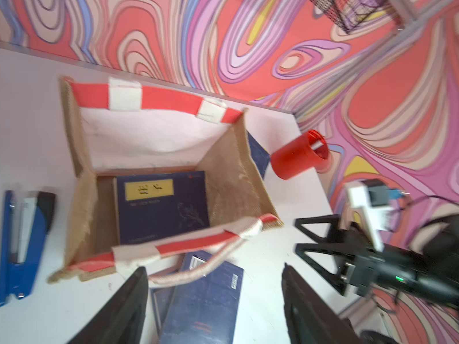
**Question:** Sweeping your eyes across this photo in one direction, from which side, left or right, should you start so that the book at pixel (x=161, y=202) is seen before the blue stapler?
**Answer:** Right

**Question:** Is a rightward move in the image the correct choice for getting from the blue stapler to the book?
**Answer:** Yes

